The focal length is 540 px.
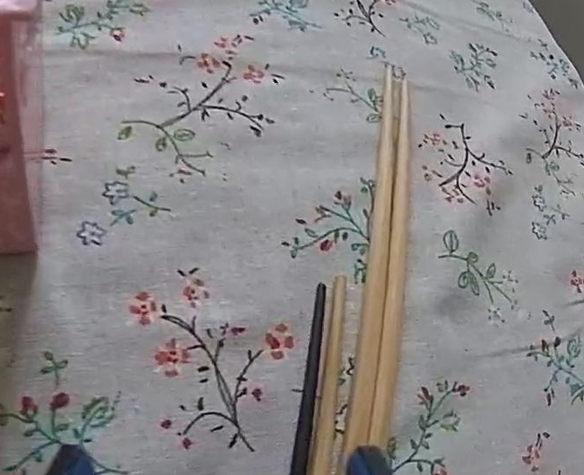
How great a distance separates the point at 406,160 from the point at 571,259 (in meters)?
0.101

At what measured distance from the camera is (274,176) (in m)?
0.202

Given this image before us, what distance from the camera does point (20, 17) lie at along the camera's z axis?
3.05 inches

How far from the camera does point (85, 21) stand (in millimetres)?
209

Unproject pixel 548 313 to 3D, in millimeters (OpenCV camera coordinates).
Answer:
(116, 30, 221)

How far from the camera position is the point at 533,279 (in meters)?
0.227

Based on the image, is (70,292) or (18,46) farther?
(70,292)

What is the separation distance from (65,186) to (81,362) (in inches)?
2.46

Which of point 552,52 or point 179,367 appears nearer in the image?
point 179,367

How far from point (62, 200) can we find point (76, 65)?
0.210ft

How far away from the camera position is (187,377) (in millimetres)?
155

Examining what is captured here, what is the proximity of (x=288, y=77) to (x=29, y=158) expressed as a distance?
0.444ft

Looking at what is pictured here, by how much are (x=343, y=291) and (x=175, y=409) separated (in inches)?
2.79

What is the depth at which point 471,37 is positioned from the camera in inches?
12.00

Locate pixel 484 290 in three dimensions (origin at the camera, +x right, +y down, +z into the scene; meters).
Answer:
(0.081, 0.020, 0.213)

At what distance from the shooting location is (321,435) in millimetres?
158

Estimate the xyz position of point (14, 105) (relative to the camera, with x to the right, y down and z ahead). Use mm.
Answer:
(-56, -30, 99)

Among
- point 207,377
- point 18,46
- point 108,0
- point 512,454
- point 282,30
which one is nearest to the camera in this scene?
point 18,46

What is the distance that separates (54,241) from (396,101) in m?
0.166

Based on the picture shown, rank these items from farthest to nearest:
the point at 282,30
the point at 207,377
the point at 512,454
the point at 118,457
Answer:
the point at 282,30
the point at 512,454
the point at 207,377
the point at 118,457

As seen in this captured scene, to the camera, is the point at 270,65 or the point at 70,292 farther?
the point at 270,65

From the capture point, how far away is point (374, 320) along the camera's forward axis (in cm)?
18.2

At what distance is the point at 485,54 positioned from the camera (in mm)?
302
